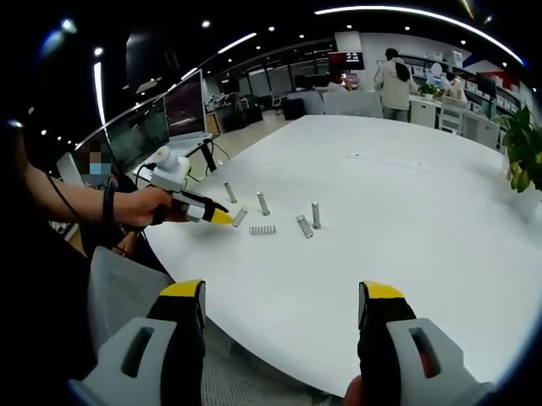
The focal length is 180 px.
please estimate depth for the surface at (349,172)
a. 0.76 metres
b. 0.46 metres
b
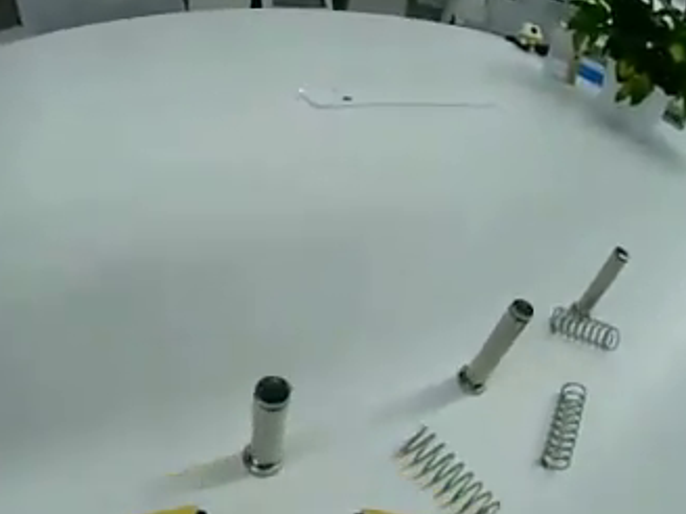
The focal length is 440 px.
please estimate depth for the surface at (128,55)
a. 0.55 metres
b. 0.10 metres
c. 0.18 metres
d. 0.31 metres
a
